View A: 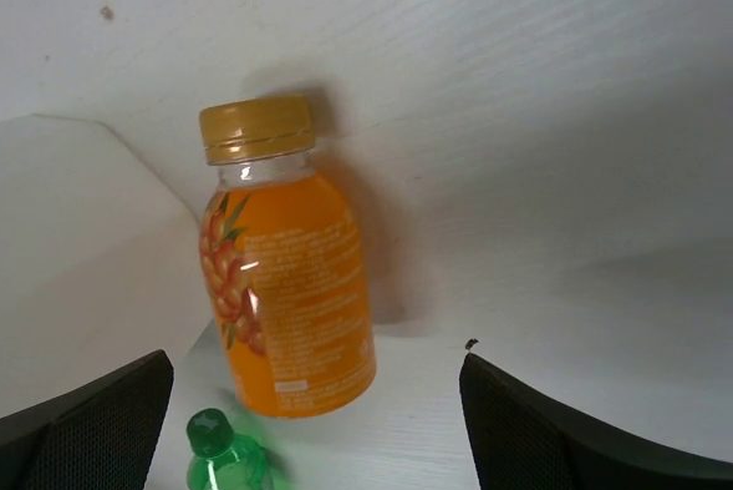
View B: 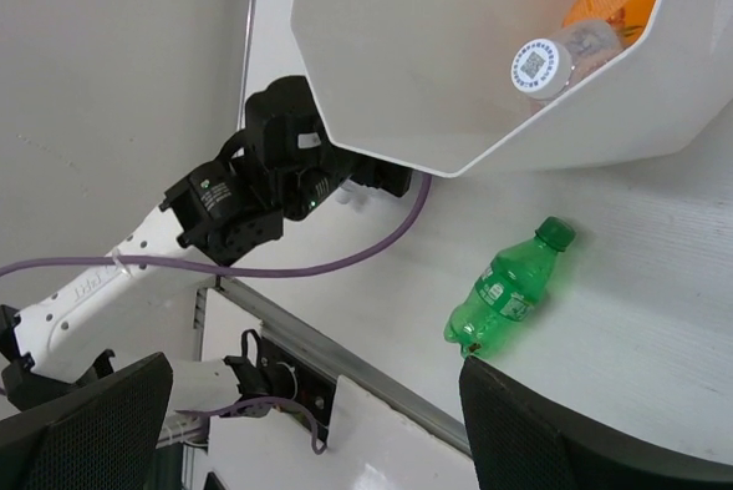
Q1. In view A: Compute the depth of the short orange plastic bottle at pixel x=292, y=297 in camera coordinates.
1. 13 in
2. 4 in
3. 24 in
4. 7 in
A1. 4

